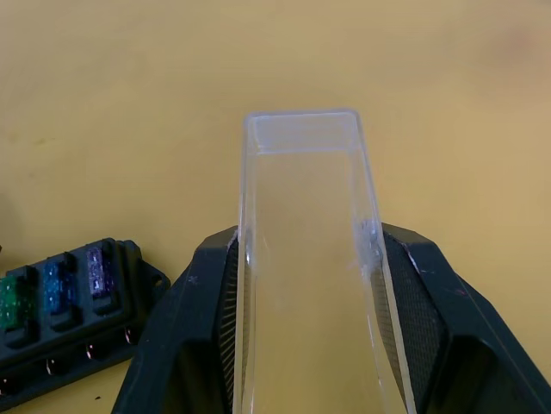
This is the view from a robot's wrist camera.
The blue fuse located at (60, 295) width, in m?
0.01 m
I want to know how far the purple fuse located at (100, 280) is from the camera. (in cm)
13 cm
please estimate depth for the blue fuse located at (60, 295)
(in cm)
13 cm
